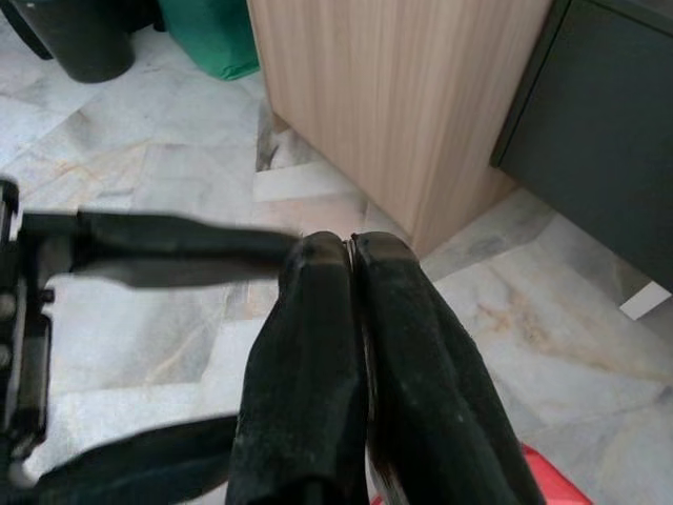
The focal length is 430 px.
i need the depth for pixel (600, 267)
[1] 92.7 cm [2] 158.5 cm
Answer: 1
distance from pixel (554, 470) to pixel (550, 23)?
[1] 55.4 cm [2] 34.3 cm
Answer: 1
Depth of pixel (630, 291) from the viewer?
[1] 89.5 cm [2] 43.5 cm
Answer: 1
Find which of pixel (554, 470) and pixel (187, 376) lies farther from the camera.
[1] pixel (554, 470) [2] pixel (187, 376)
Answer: 2
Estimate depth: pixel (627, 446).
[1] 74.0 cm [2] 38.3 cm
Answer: 1
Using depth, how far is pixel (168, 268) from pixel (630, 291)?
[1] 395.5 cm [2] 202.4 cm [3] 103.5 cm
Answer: 3
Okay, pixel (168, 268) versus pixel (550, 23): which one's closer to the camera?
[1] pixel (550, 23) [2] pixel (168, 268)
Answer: 2
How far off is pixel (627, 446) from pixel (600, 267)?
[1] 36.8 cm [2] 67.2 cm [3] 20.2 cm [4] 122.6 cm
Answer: 1
